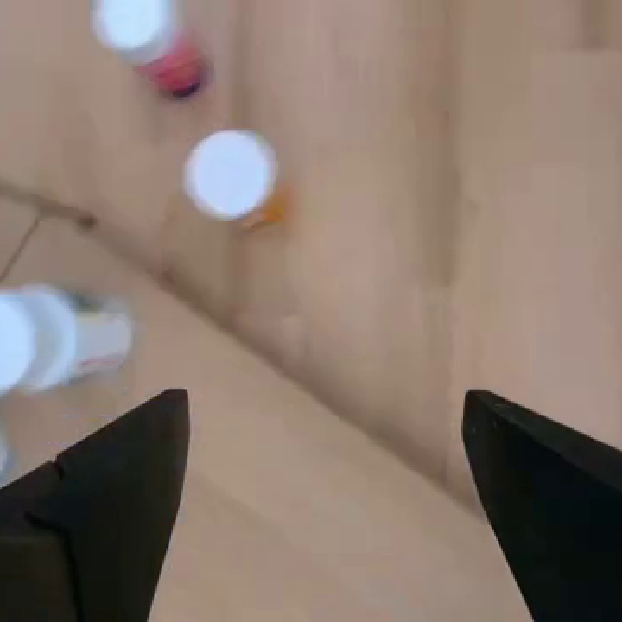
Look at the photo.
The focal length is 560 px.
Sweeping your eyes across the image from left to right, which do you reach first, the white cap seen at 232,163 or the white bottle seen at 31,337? the white bottle
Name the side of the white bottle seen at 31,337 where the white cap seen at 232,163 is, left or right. right
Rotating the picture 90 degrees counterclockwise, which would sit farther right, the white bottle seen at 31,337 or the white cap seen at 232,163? the white bottle
